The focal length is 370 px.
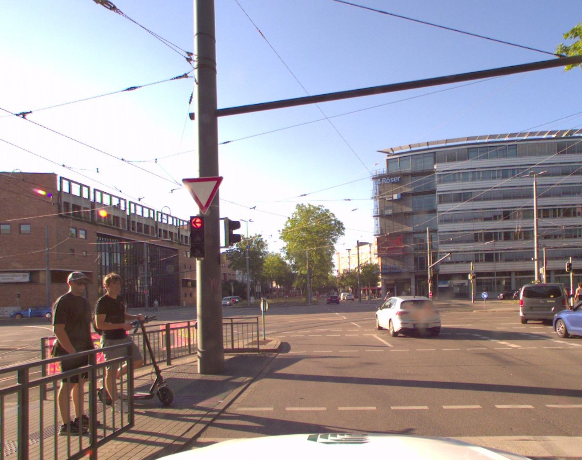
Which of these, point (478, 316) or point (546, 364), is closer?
point (546, 364)

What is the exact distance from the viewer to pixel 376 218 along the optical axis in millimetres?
63601

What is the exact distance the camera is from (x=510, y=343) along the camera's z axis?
397 inches

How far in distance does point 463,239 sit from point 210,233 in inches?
2252

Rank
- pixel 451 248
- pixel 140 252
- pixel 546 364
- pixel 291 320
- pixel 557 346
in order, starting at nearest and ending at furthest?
pixel 546 364 < pixel 557 346 < pixel 291 320 < pixel 451 248 < pixel 140 252

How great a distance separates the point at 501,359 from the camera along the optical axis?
25.0ft

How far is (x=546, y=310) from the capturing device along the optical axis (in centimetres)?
1435

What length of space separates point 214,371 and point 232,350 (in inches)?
109

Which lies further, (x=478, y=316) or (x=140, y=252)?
(x=140, y=252)

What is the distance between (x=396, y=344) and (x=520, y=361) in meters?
3.83

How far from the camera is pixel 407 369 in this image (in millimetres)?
6941

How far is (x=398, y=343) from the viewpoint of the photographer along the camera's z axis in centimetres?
1081

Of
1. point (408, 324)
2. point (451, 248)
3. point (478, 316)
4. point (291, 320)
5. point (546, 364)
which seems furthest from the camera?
point (451, 248)

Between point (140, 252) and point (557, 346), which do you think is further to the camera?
point (140, 252)

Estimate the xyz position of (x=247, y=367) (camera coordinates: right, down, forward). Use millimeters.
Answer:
(-903, 2882, 7714)

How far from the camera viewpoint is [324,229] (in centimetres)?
6998

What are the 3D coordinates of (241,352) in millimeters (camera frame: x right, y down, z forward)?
(-1344, 3294, 9938)

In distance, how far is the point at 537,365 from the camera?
6773 mm

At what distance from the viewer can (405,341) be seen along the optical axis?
1124 cm

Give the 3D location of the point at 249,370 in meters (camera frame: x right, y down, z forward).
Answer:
(-0.84, 2.85, 7.42)

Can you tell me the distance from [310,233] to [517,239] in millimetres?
33865

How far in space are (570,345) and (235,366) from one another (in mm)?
9163

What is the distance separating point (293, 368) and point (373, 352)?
260cm
